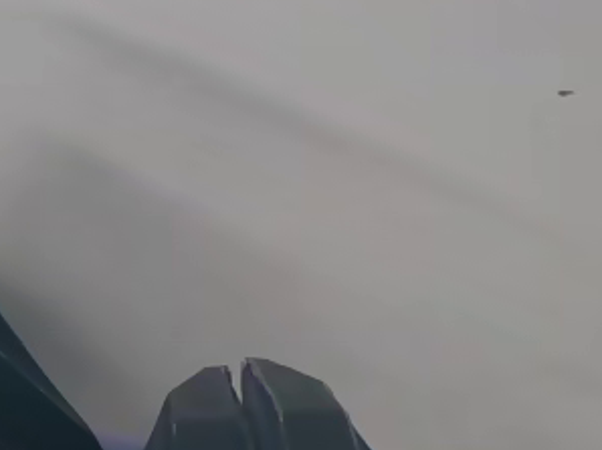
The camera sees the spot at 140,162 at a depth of 0.155 metres.
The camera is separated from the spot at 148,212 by 0.146 metres.
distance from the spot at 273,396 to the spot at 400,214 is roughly 0.075 metres
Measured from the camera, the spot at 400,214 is 0.147 metres away.
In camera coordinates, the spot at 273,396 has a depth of 0.077 metres.
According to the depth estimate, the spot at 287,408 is 0.075 metres from the camera.
